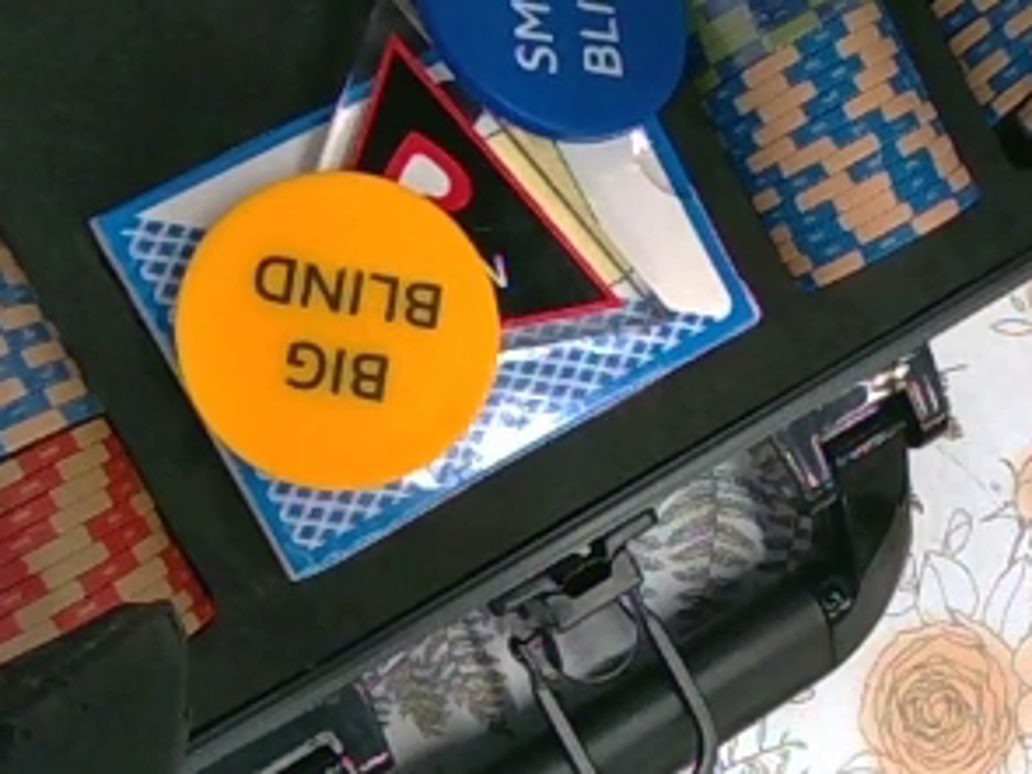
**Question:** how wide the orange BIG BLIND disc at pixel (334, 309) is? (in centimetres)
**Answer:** 4.8 cm

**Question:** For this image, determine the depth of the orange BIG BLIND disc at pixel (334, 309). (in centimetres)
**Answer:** 22.7 cm

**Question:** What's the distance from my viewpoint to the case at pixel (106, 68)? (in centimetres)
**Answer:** 24.1 cm

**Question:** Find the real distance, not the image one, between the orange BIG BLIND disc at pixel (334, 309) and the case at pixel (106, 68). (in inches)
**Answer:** 2.3 in

